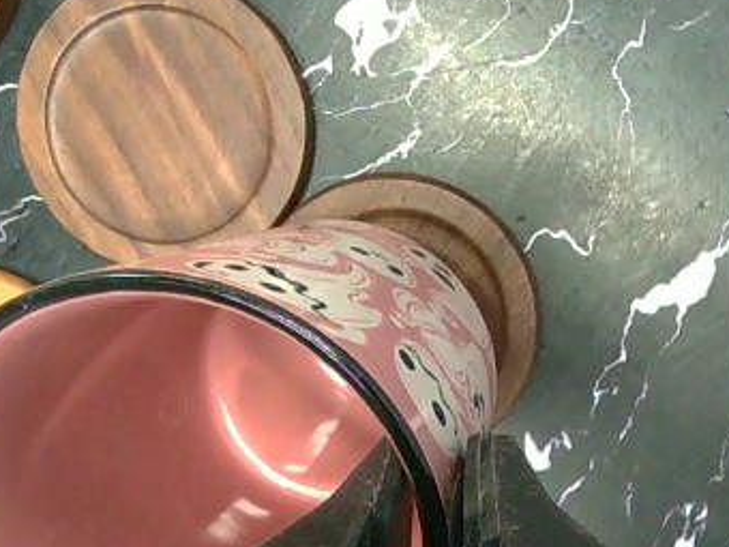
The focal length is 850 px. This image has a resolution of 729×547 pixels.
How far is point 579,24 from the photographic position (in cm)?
24.6

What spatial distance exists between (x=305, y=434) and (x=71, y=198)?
0.121 meters

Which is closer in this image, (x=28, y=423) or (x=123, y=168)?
(x=28, y=423)

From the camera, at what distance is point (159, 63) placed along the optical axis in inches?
10.46

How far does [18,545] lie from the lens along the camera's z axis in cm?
15.3

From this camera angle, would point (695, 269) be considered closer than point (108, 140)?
Yes

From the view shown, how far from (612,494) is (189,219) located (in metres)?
0.158

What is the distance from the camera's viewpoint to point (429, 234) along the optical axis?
10.01 inches

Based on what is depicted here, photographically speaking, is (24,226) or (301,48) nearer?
(301,48)

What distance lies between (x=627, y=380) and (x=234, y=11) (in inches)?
6.31

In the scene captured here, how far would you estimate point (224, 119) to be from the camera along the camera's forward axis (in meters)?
0.264

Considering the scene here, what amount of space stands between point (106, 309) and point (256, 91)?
0.128 m

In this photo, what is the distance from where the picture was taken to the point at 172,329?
18.5cm

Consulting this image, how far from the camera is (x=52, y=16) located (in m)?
0.268

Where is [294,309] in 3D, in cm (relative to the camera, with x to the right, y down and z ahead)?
(-1.0, 0.5, 12.5)

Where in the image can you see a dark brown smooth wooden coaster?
(466,260)

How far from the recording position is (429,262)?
0.192 metres

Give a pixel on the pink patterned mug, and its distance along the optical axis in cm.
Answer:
[164, 451], 18.6 cm

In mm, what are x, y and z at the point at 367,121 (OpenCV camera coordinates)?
(2, -45, 261)
